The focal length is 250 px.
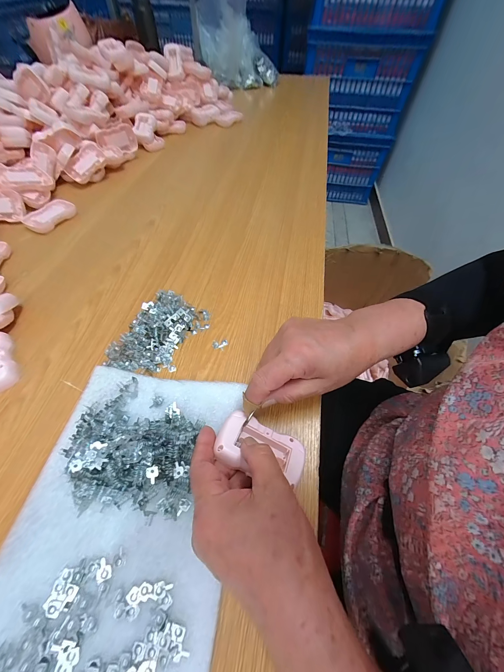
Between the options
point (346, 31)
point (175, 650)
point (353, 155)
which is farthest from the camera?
point (353, 155)

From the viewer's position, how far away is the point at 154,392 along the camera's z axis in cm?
29.0

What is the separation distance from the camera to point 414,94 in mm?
1323

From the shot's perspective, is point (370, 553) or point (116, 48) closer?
point (370, 553)

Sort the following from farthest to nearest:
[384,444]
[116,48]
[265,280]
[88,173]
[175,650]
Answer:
[116,48] → [88,173] → [265,280] → [384,444] → [175,650]

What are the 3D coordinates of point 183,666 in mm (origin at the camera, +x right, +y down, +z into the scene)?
(-48, 235, 180)

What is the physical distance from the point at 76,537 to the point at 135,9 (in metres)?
1.648

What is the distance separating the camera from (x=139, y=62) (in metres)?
0.727

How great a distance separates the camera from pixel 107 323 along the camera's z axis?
1.172ft

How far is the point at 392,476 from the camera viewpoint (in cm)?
27.2

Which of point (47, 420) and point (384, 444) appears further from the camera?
point (384, 444)

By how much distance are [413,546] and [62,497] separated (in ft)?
1.051

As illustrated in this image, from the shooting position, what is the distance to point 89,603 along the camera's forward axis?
0.640 ft

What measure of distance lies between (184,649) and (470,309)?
1.380 feet

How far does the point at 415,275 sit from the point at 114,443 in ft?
3.589

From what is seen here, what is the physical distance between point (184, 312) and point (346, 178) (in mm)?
1915

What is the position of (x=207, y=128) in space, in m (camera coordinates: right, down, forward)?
(-0.139, -0.642, 0.781)

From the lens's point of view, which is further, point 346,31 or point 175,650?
point 346,31

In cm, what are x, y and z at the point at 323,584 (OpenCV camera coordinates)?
(4.2, 14.7, 14.9)

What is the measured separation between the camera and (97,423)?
0.843 feet

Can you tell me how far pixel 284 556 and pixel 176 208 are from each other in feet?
1.981

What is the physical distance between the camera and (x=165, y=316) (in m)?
0.340

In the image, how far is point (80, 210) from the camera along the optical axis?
0.516m
